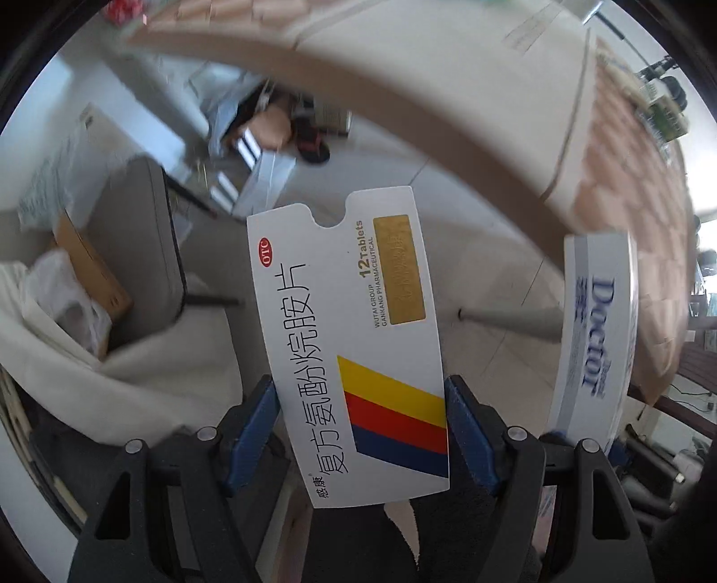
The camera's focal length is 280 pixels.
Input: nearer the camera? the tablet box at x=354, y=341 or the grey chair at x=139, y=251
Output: the tablet box
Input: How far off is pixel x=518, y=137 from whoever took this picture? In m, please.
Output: approx. 0.146 meters
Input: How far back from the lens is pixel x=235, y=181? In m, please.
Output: approx. 0.821 meters
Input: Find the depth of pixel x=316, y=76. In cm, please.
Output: approx. 15.1 centimeters
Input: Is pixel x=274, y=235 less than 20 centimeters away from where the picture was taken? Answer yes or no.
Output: yes
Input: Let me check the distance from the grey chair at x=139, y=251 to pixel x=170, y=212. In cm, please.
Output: approx. 10.0 centimeters
